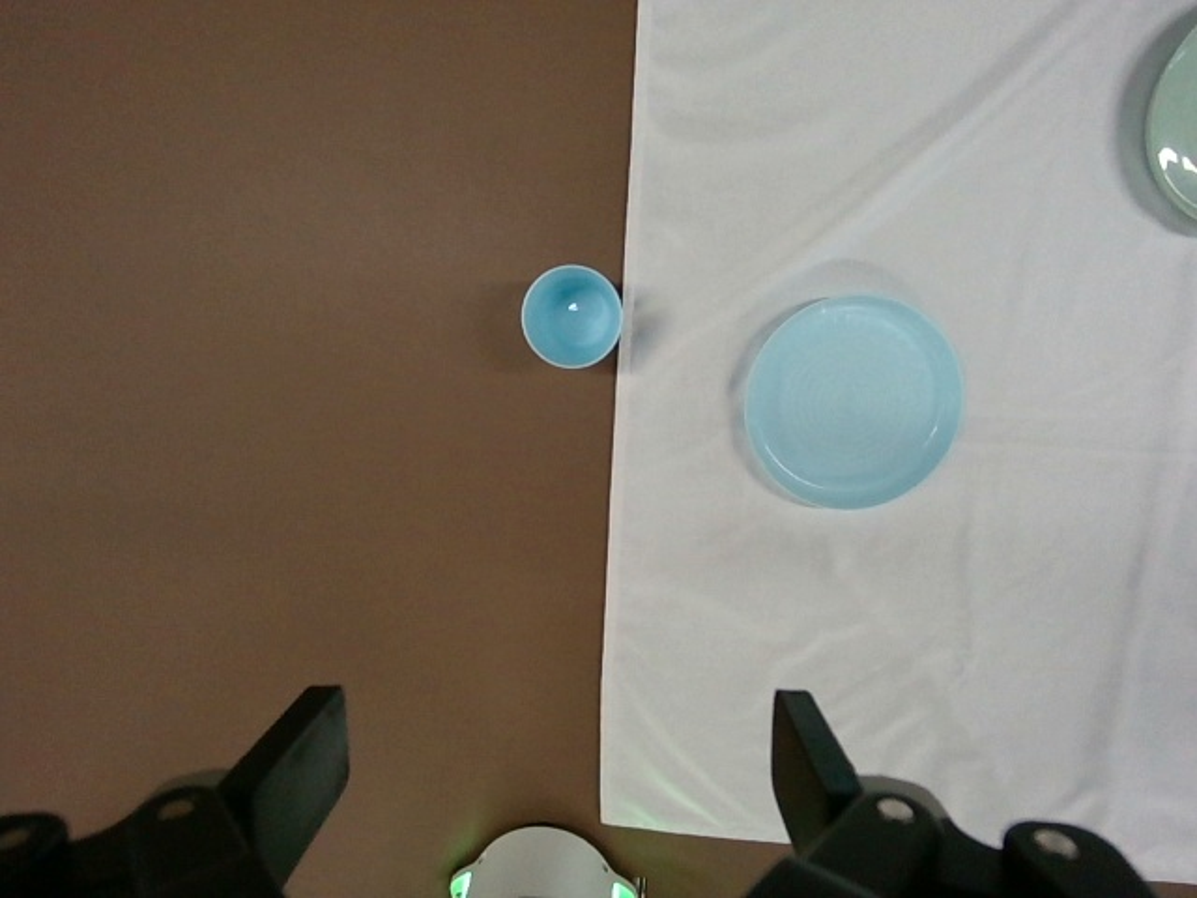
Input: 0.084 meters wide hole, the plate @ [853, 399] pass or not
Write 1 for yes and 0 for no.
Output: 0
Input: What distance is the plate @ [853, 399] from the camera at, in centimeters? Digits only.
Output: 62.5
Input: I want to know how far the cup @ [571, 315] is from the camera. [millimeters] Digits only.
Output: 599
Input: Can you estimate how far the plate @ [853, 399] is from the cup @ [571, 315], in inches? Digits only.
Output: 10.0
